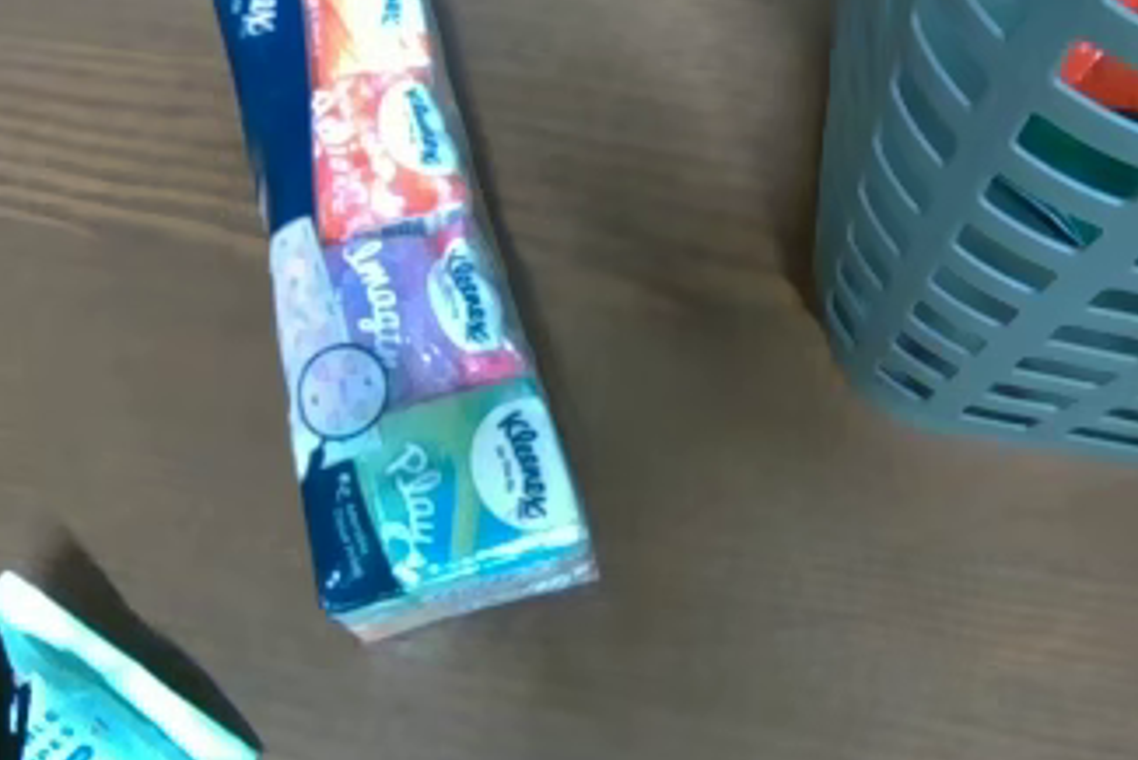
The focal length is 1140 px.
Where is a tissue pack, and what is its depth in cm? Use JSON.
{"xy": [428, 457], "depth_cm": 31.0}
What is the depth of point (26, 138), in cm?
41.7
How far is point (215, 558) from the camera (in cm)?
35.2
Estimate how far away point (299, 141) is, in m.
0.347
